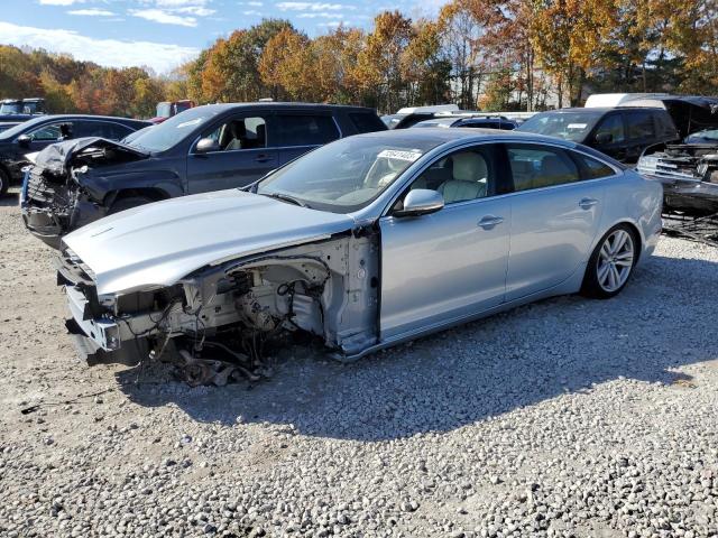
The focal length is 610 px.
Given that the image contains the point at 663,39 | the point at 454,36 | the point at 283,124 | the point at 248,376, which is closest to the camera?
the point at 248,376

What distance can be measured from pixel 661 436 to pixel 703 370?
43.5 inches

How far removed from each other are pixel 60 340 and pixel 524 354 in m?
3.49

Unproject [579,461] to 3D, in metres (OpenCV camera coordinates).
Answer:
(1.13, 0.99, 3.15)

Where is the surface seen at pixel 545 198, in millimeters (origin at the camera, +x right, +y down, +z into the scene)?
(1494, -561, 4918)

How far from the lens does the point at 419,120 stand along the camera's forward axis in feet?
50.8

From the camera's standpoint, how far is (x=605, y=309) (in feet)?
17.6

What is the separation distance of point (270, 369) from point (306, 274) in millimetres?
712

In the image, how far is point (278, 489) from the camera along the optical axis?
2.93m

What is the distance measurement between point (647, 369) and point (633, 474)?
139 centimetres

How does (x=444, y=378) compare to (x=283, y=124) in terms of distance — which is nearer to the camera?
(x=444, y=378)

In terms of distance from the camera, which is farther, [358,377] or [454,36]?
[454,36]

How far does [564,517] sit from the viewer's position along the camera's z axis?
2.74 meters

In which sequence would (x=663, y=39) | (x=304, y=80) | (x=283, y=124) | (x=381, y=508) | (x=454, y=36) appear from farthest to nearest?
(x=304, y=80) → (x=454, y=36) → (x=663, y=39) → (x=283, y=124) → (x=381, y=508)

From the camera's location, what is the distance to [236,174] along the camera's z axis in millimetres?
7430

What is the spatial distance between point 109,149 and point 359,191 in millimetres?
3624

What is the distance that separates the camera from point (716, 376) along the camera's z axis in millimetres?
4102

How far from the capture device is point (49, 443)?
3.31 metres

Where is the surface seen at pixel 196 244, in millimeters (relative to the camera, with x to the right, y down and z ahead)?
(-952, -142, 3611)

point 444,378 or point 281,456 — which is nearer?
point 281,456

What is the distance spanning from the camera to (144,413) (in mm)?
3607

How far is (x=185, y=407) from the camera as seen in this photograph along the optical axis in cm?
366

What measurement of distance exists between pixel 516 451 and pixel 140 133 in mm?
6619
